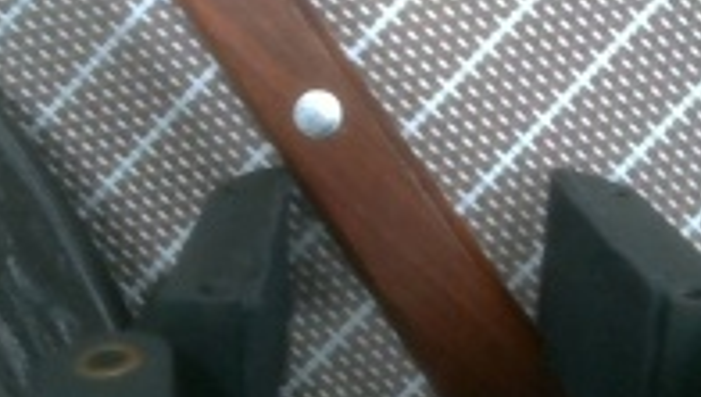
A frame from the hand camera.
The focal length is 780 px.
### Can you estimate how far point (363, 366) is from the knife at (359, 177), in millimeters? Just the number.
31

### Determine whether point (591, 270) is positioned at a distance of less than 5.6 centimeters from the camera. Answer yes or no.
No

